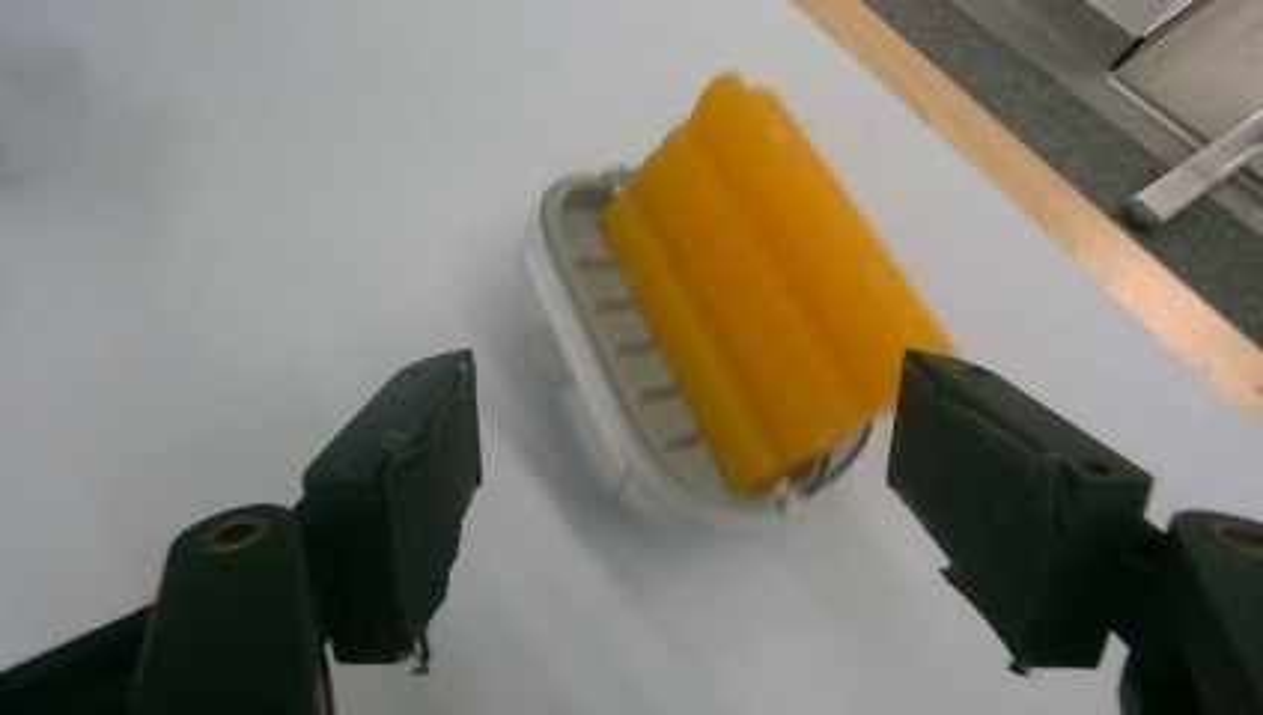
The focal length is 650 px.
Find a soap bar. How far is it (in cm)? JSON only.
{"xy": [787, 317], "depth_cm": 18.0}
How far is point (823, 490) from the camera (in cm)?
19.0
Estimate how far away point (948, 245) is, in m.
0.28
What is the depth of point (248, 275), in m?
0.24
